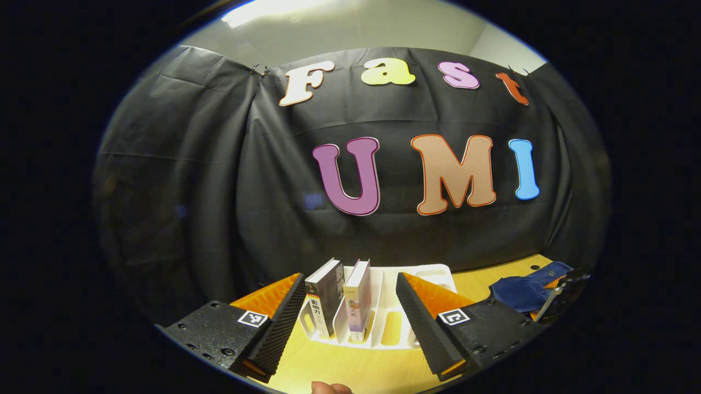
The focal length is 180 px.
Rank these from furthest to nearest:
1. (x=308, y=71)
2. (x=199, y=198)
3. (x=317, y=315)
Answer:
1. (x=308, y=71)
2. (x=199, y=198)
3. (x=317, y=315)

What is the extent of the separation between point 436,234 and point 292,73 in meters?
1.155

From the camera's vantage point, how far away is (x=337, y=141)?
645mm

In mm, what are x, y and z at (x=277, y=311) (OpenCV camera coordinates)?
(-44, 77, 79)

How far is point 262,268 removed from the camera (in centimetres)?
65.4

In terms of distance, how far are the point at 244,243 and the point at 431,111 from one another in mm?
960

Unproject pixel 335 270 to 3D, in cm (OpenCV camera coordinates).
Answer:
(-3.4, 20.1, 40.4)

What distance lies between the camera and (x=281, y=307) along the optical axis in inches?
3.29

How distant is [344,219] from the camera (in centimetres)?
68.7

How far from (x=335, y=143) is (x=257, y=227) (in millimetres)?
500

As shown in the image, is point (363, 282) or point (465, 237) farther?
point (465, 237)

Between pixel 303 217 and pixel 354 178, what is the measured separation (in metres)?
0.284

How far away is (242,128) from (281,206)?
47.4 cm

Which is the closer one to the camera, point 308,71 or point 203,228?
point 203,228

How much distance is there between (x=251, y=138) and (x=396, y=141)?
0.624 metres

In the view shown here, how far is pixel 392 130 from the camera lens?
58.2cm

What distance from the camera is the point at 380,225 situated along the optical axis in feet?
2.119

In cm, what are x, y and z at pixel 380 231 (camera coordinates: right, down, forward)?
(12.0, 14.1, 65.2)

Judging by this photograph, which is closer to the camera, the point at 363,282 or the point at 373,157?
the point at 363,282

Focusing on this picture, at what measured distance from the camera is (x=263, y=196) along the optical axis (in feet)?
2.193

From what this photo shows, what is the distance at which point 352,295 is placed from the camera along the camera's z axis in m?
0.294

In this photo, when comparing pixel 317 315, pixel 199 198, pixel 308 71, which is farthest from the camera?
pixel 308 71

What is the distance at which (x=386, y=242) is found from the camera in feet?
2.155
